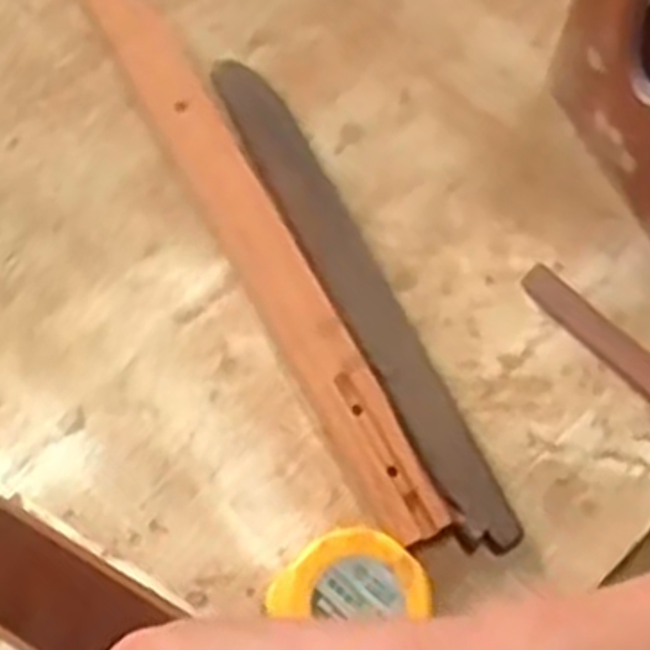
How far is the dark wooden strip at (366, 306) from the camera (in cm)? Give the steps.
Edge pixels: (230, 61), (503, 555)
Real span ≈ 28.5 cm
Apparent span = sqrt((503 - 230)^2 + (555 - 61)^2) = 564 px
Focal length ≈ 1220 px
Depth = focal length * real span / apparent span = 1220 * 28.5 / 564 = 61.6 cm
